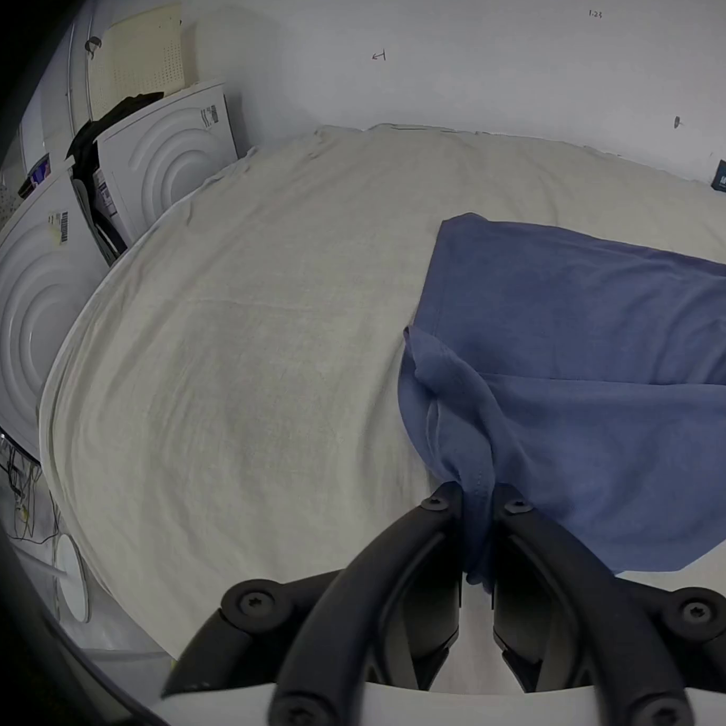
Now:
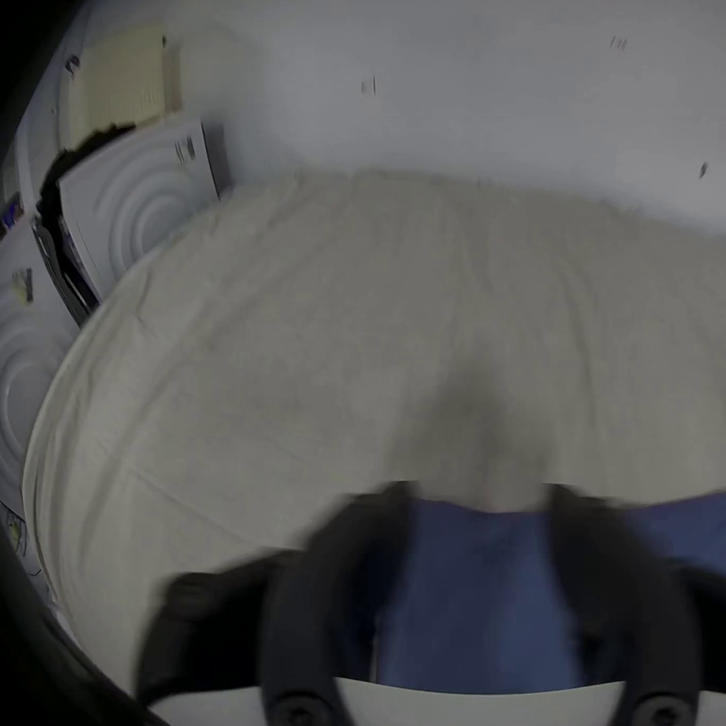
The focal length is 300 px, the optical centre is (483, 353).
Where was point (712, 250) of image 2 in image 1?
[683, 184]
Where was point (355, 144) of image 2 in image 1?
[367, 106]
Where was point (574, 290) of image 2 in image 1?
[554, 184]
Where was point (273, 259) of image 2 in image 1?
[316, 174]
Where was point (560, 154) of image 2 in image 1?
[548, 109]
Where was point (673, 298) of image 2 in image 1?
[636, 198]
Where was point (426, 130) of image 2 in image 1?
[431, 92]
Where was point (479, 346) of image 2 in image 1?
[484, 202]
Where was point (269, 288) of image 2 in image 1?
[318, 186]
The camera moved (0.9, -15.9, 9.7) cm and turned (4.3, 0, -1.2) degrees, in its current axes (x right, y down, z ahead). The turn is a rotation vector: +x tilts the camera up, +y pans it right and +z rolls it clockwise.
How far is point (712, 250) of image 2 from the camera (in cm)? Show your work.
In image 1: (683, 184)
Lens distortion: too large to triangulate
Depth by eye ~ 57.0 cm
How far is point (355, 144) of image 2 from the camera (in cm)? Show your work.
In image 1: (367, 106)
Lens distortion: too large to triangulate
Depth by eye ~ 69.5 cm
